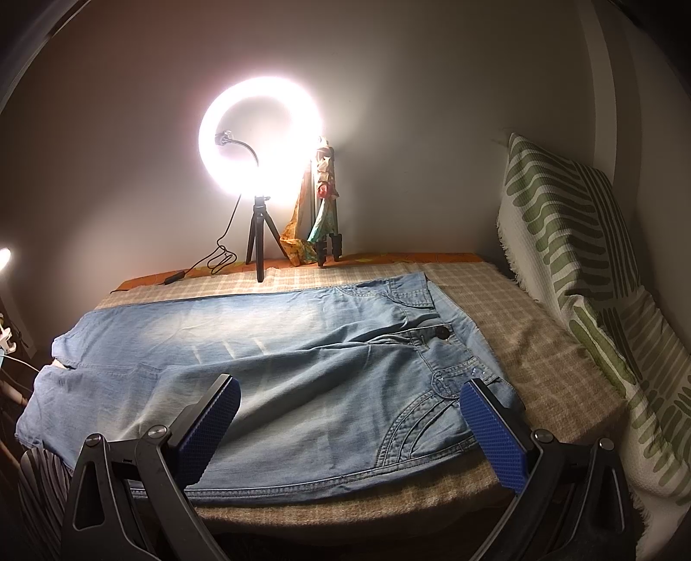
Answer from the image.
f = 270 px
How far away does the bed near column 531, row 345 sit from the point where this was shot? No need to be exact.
Somewhere near 0.41 meters.
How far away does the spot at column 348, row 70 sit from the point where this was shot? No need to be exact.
Somewhere near 0.49 meters.
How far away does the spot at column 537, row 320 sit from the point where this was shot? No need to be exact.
Somewhere near 0.48 meters.
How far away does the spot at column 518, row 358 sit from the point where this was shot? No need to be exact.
Somewhere near 0.39 meters.
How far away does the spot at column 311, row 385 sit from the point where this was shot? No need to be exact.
Somewhere near 0.32 meters.
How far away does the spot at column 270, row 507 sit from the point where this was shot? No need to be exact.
Somewhere near 0.20 meters.
